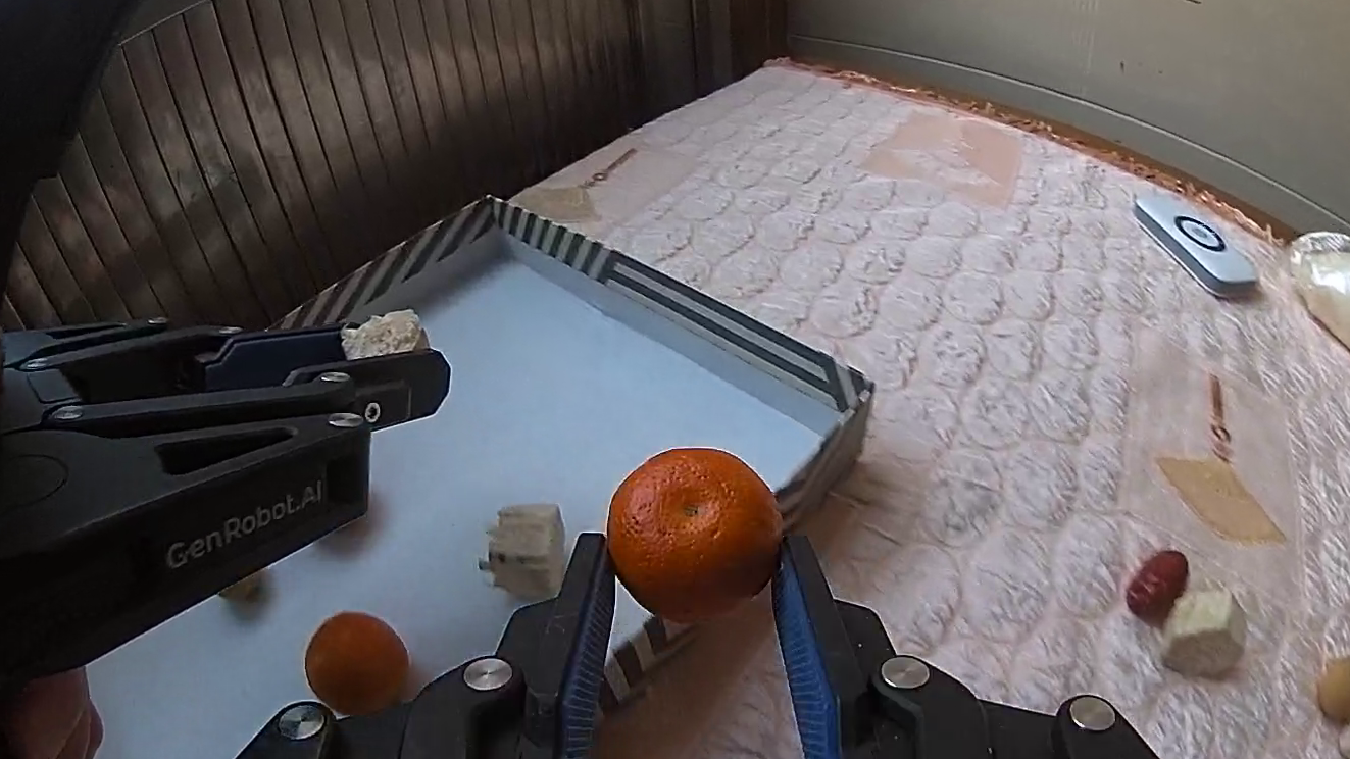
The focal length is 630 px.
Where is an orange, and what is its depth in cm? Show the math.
Location: (696, 528)
Edges: (638, 467), (749, 598)
Apparent size = √((749 - 638)² + (598 - 467)²) = 172 px
True size ≈ 3.2 cm
Depth = focal length × true size / apparent size = 630 × 3.2 / 172 = 11.7 cm
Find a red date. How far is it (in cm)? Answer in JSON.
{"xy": [1155, 589], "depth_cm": 15.8}
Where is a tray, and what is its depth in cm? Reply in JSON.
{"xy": [588, 363], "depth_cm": 26.4}
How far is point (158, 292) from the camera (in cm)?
29.6
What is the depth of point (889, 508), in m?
0.205
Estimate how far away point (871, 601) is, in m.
0.182
